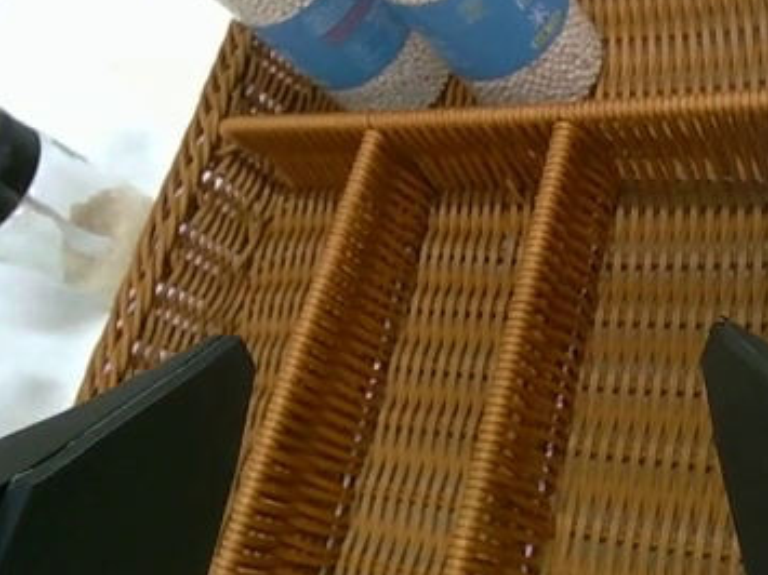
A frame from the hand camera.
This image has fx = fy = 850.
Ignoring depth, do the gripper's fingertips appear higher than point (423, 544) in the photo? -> yes
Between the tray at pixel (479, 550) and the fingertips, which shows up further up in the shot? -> the fingertips
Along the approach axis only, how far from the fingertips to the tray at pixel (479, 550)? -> 0.01 m
